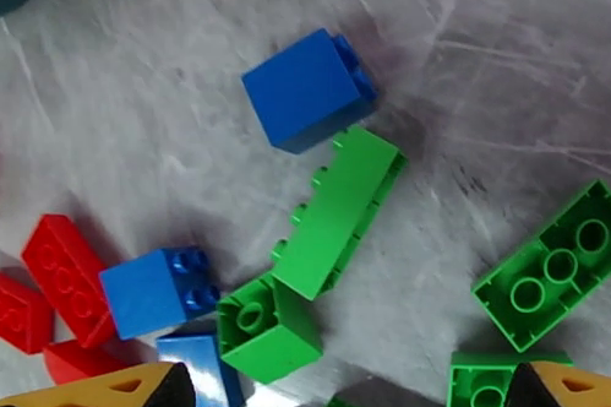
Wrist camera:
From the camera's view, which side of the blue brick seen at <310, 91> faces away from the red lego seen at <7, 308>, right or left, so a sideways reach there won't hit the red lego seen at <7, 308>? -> right
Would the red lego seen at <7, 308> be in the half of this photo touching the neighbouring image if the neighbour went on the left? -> yes
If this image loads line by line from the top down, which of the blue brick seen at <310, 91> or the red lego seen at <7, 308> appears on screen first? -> the blue brick
